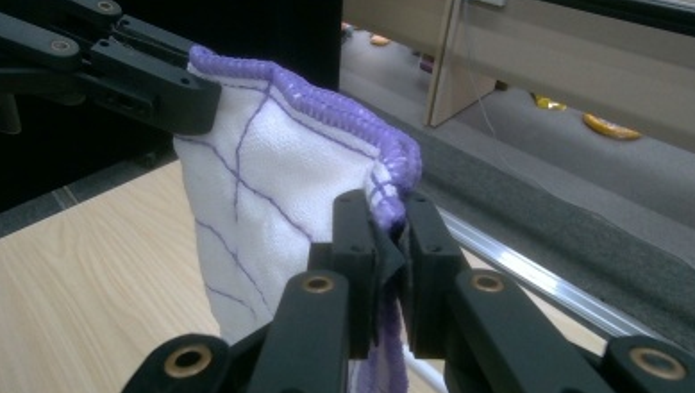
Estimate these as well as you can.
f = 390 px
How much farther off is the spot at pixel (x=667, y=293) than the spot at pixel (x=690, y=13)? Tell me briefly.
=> Just about 48.7 cm.
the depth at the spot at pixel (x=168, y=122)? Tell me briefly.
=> The depth is 13.0 cm.
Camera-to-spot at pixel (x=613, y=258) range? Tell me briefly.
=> Looks like 128.7 cm.
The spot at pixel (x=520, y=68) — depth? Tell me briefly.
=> It's 144.4 cm away.
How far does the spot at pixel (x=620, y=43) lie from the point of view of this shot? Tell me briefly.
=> Roughly 118.7 cm from the viewpoint.
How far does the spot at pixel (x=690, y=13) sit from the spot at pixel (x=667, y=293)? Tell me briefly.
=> 87.3 cm or so.
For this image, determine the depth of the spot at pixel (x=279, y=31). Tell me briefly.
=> It's 137.1 cm away.
